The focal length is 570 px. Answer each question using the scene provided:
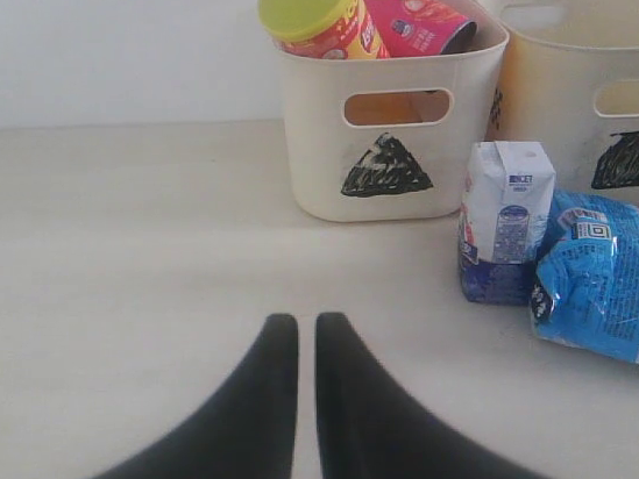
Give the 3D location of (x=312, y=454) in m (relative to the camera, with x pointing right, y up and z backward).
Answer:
(-0.004, -0.114, -0.310)

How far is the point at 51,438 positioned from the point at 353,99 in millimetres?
313

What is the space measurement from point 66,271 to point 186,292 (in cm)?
10.3

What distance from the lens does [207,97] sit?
0.665 m

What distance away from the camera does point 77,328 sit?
0.392 meters

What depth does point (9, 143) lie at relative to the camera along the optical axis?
649mm

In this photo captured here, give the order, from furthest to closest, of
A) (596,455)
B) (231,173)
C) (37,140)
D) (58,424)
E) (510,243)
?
1. (37,140)
2. (231,173)
3. (510,243)
4. (58,424)
5. (596,455)

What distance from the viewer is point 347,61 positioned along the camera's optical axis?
38.7cm

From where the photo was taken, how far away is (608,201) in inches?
14.31

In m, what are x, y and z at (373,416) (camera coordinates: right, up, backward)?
(0.007, -0.023, -0.077)

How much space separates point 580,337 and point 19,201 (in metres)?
0.487

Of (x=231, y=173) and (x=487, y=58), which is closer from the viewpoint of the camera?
(x=487, y=58)

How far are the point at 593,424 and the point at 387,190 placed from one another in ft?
0.720

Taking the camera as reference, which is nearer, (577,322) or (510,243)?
(577,322)

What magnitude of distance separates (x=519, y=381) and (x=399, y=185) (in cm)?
17.9

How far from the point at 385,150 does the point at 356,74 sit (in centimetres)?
6.8

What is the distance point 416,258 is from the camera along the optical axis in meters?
0.445

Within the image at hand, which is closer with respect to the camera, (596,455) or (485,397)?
(596,455)

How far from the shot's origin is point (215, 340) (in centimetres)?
37.9

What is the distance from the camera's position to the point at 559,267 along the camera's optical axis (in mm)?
330

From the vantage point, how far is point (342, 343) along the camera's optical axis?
10.1 centimetres

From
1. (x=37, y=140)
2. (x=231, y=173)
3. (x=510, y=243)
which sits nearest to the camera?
(x=510, y=243)

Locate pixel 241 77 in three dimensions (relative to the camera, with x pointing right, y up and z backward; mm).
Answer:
(-89, 186, -651)
